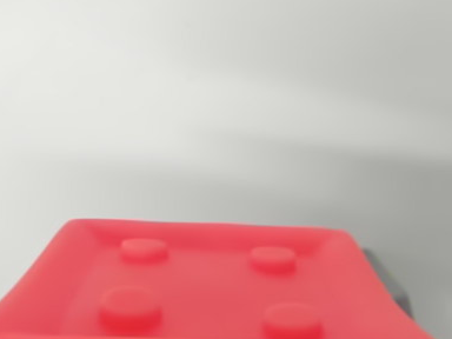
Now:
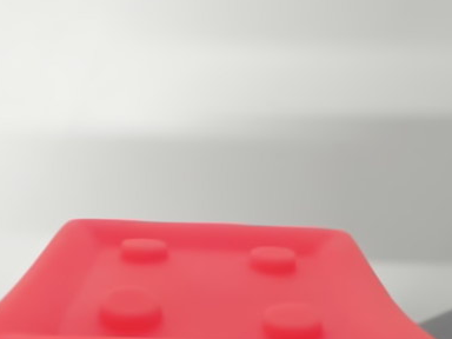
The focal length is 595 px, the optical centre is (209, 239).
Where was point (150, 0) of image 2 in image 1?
out of view
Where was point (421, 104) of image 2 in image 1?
[330, 53]
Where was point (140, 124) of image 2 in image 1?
[60, 23]
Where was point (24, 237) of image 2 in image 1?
out of view
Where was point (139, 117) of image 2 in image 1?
[60, 15]
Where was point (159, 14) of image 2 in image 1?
out of view
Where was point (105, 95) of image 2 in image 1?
out of view
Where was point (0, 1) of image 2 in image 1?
out of view
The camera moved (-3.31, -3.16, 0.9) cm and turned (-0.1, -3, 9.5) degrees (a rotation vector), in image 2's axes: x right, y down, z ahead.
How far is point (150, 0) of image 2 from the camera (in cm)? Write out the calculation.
Match in image 1: out of view, so can't triangulate
Depth ≈ 21.8 cm
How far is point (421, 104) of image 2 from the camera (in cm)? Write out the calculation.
Match in image 1: (330, 53)
Lens distortion: small
Without the rotation = (330, 53) rotated by (0.1, 3, -9.5) degrees = (330, 30)
Disparity in x = 330 − 421 = -91 px
Pixels from centre = 330 − 209 = 121 px
Depth = (focal length × move right − pixels from centre × move ahead) ÷ disparity = (595 × (-3.31) − 121 × 0.9) ÷ (-91) = (-1969.45 − 108.9) ÷ (-91) = -2078.35 ÷ (-91) = 22.8 cm
